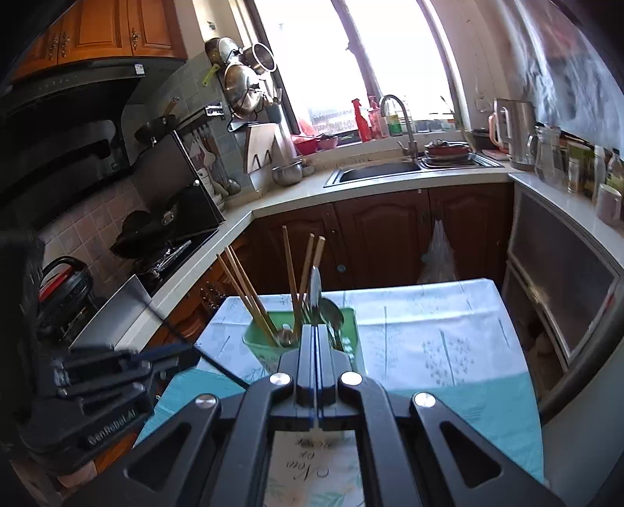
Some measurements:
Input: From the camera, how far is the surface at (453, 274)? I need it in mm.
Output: 875 millimeters
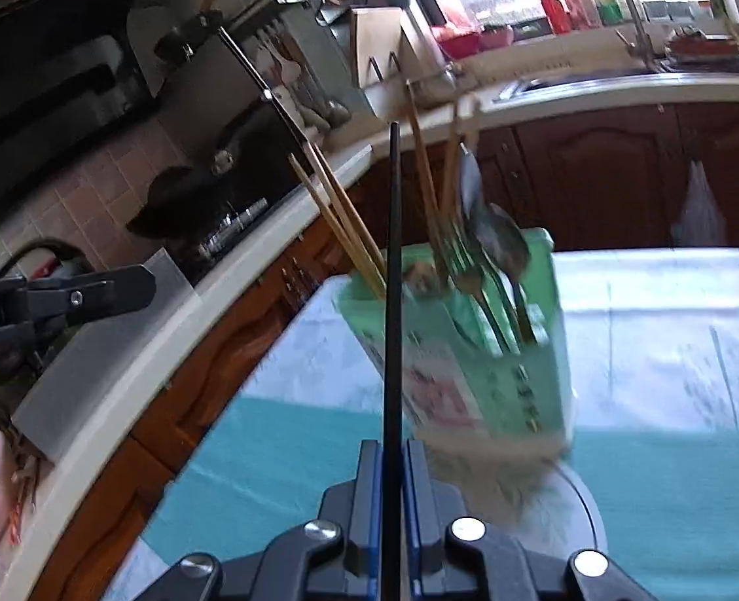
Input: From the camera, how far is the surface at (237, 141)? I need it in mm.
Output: 759 millimeters
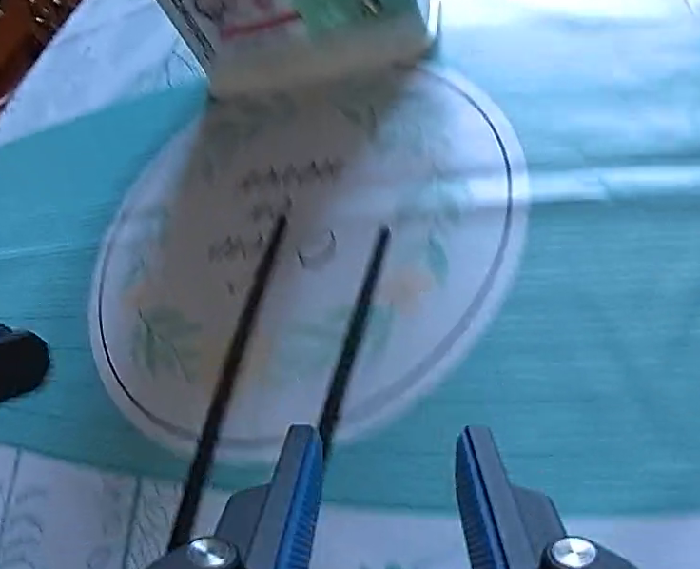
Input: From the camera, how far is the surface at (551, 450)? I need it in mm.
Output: 156 millimeters
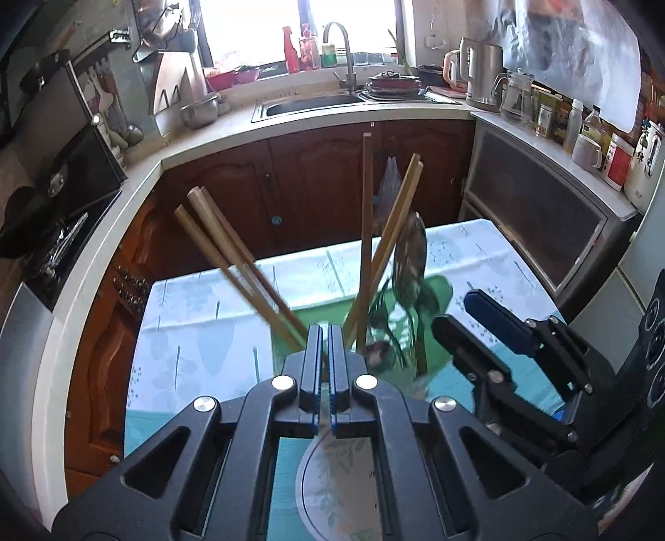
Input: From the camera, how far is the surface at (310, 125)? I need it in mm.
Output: 631 millimeters
